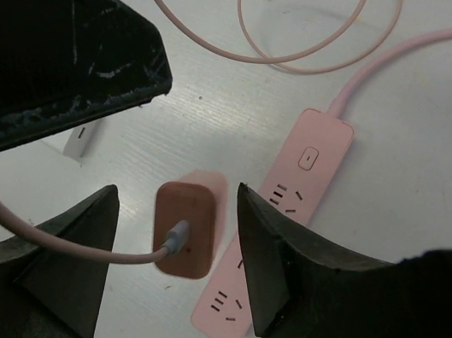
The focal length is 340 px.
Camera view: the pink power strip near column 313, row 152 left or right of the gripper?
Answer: Right
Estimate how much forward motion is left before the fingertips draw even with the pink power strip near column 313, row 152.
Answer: Around 0.086 meters
